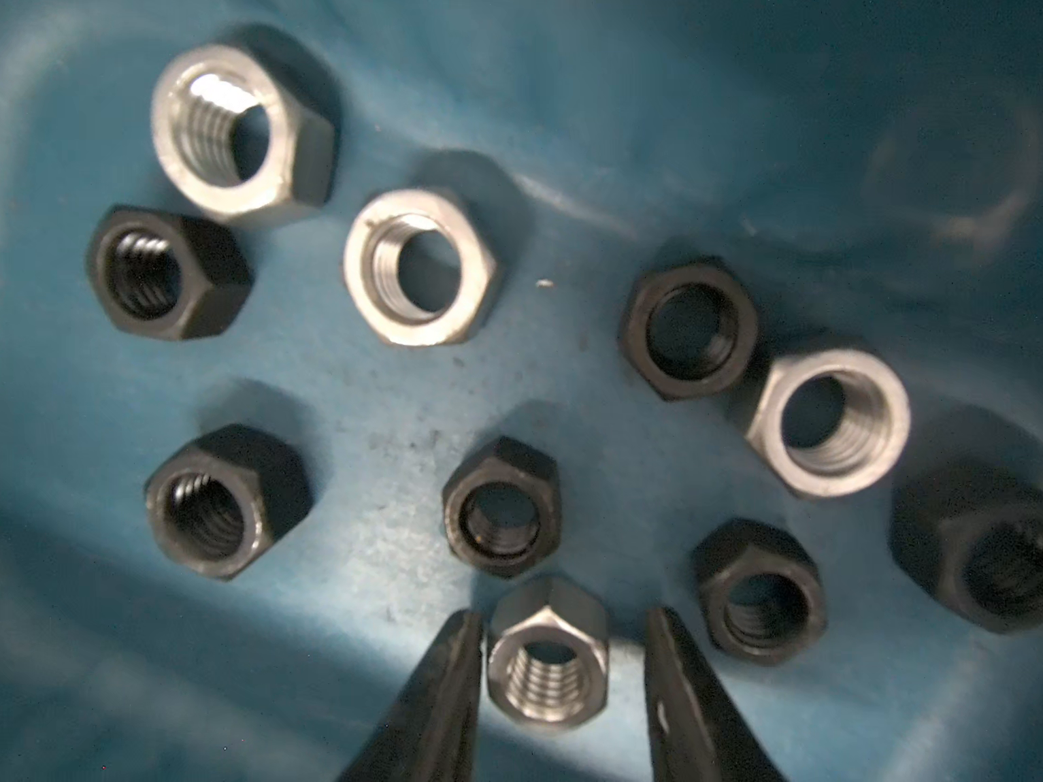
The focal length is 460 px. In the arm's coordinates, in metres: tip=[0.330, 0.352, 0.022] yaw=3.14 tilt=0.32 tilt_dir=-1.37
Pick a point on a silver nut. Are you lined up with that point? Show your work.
Silver nut: pixel (549, 662)
Going straight down, the gripper lands at: (565, 635)
Error right in the image ≈ -0.004 m
Error up in the image ≈ -0.006 m
Image right, in the arm's axes = (cos(yaw), sin(yaw)) = (cos(3.14), sin(3.14)) = (-1.000, 0.002)
Image up, in the arm's axes = (-sin(yaw), cos(yaw)) = (-0.002, -1.000)
Move = error right * image right + error up * image up = -0.004 * (-1.000, 0.002) + (-0.006) * (-0.002, -1.000) = (0.004, 0.006) m
Goal = tip + move = (0.330, 0.352) + (0.004, 0.006) = (0.334, 0.358) m
Length of the move = sqrt(0.004^2 + 0.006^2) = 0.007 m
Lined up (within 0.02 m)? 0.007 < 0.02, so yes
